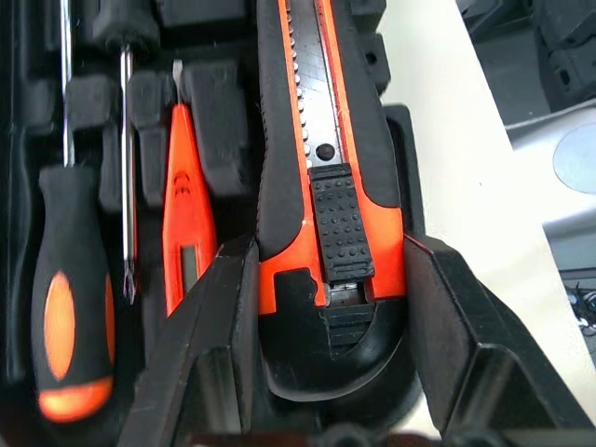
physical length of the black-and-orange screwdriver near (70, 298) (cm) = 9.1
the thin orange screwdriver near (187, 219) z-depth (cm) = 11.3
